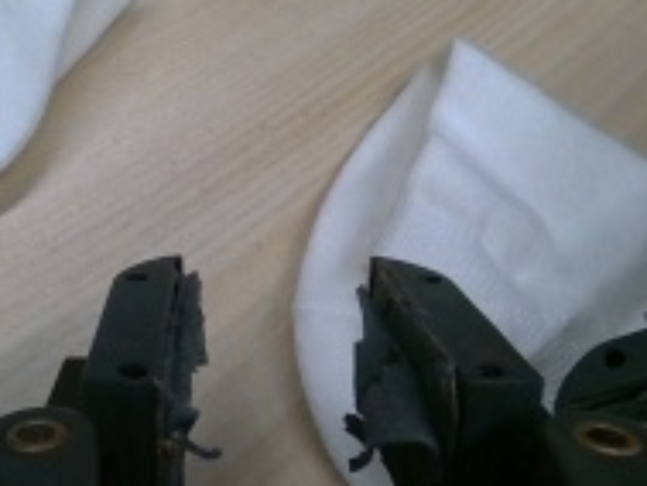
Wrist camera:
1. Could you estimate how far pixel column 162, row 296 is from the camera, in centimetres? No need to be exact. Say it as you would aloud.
Nine centimetres
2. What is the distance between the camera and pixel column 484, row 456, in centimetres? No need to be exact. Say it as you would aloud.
Eight centimetres
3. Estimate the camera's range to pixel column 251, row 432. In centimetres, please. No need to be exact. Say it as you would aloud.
Thirteen centimetres
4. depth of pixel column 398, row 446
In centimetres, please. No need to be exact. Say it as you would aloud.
Eight centimetres
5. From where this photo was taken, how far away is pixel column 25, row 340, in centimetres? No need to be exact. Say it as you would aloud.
Twelve centimetres
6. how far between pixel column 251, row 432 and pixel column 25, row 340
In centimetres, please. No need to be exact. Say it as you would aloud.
Four centimetres
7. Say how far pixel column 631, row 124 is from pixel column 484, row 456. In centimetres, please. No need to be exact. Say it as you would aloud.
Fourteen centimetres
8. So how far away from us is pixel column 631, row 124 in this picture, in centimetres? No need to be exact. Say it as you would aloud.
Twenty centimetres
